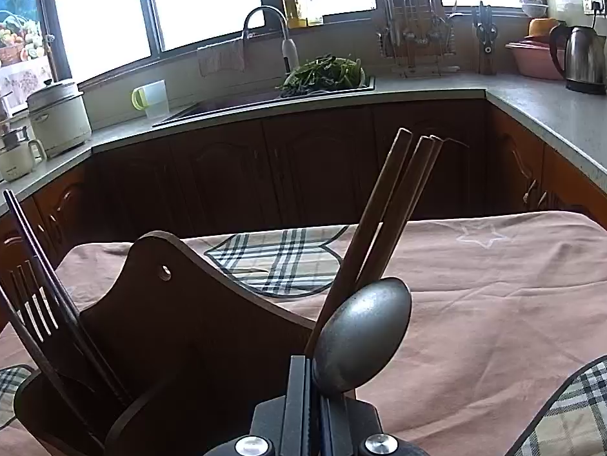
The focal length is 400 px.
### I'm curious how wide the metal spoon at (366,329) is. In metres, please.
About 0.019 metres across.

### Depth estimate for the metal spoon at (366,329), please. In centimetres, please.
The metal spoon at (366,329) sits about 9.6 centimetres away.

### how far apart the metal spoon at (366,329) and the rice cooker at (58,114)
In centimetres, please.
Roughly 175.8 centimetres in a straight line.

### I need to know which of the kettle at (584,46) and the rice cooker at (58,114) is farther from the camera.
The rice cooker, it's more distant.

